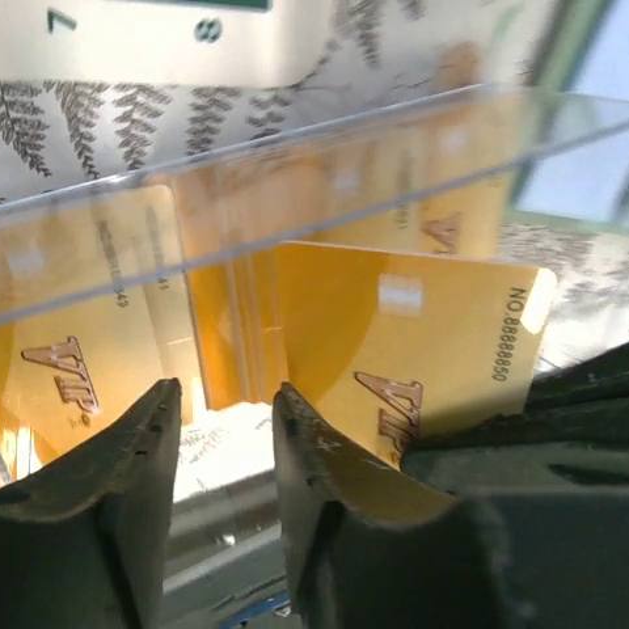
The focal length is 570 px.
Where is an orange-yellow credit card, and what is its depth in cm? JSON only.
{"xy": [412, 328], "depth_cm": 13.1}
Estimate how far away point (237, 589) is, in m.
0.273
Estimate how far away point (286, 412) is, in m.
0.122
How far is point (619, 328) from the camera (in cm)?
30.8
